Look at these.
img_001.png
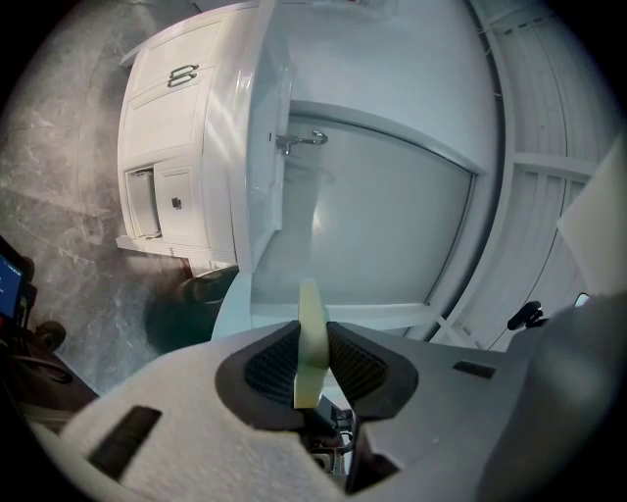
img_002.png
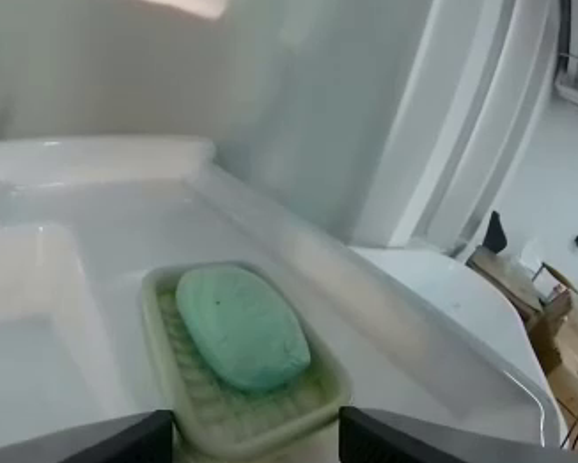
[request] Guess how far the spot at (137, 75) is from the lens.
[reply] roughly 382 mm
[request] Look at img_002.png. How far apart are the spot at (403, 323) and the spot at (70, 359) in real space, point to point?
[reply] roughly 274 mm
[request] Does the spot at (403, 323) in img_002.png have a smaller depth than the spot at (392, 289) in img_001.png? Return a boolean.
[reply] true
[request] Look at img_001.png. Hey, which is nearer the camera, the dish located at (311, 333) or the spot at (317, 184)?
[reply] the dish located at (311, 333)
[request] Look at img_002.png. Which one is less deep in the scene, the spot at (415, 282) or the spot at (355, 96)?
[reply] the spot at (355, 96)
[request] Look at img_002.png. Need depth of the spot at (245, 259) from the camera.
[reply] roughly 226 mm
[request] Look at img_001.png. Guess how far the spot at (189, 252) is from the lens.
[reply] roughly 436 mm
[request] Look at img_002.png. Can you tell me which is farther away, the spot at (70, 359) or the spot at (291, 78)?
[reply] the spot at (291, 78)
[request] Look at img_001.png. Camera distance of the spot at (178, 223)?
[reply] roughly 386 mm
